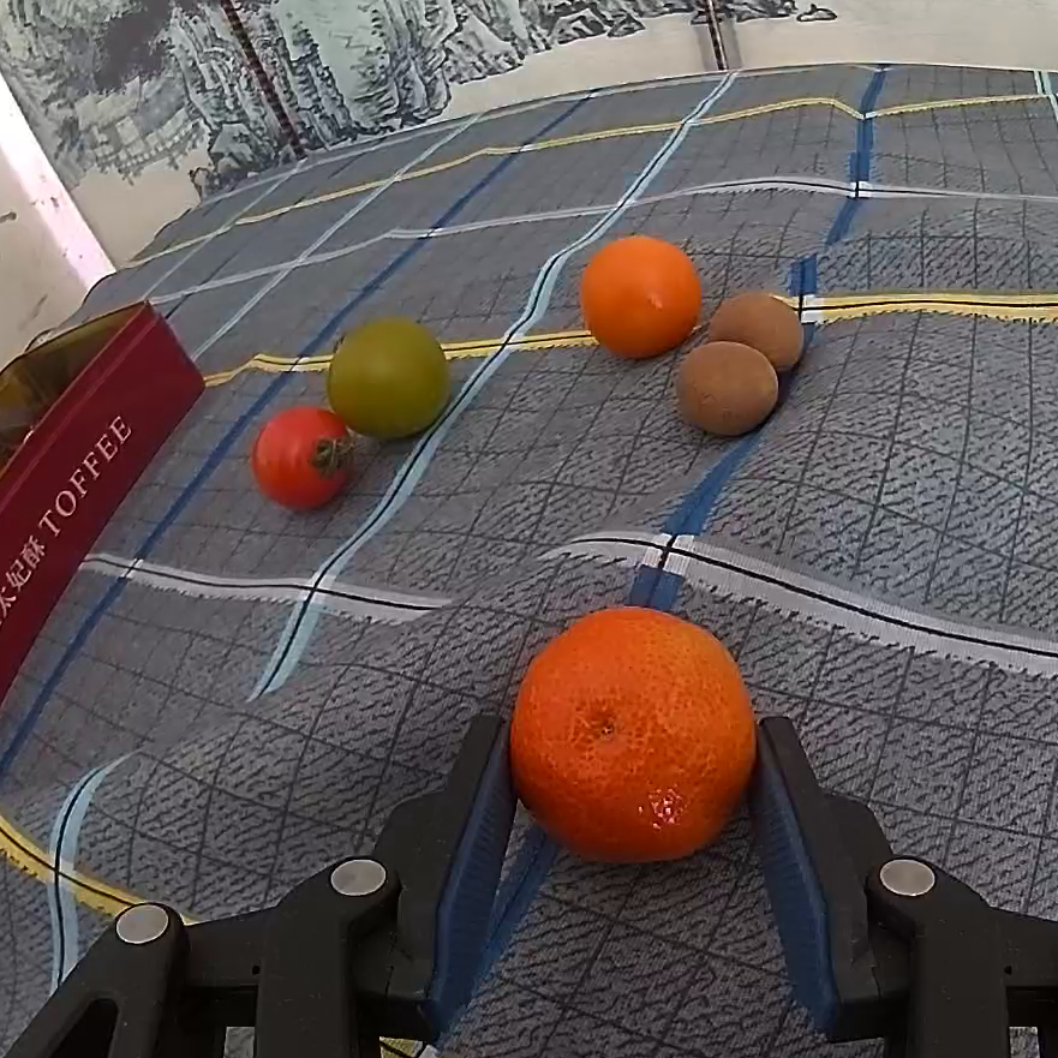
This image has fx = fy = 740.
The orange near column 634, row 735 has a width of four centimetres.
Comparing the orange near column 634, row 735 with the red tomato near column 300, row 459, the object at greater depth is the red tomato.
